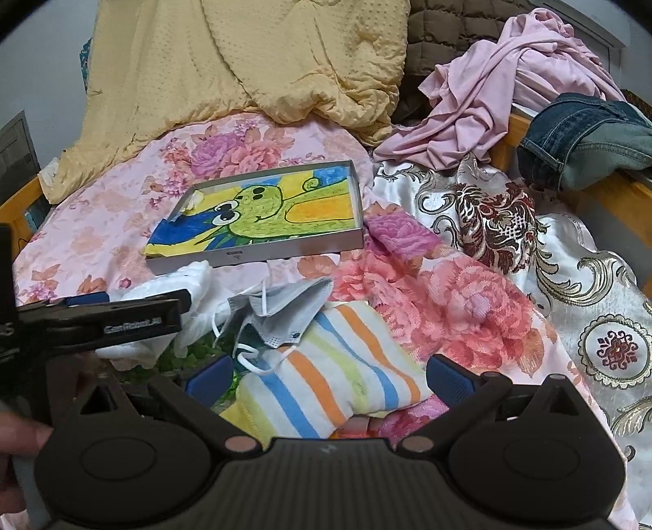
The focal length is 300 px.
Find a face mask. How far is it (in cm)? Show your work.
Location: (259, 324)
Edge pixels: (243, 293), (303, 333)
Apparent size = √((303 - 243)² + (333 - 293)²) = 72 px
Physical size ≈ 5.5 cm
Distance from the camera = focal length · physical size / apparent size = 300 · 5.5 / 72 = 22.9 cm
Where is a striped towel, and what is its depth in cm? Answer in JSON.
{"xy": [347, 367], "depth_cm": 20.2}
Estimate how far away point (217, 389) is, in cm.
11.1
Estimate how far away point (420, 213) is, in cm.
43.9
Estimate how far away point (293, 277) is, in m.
0.398
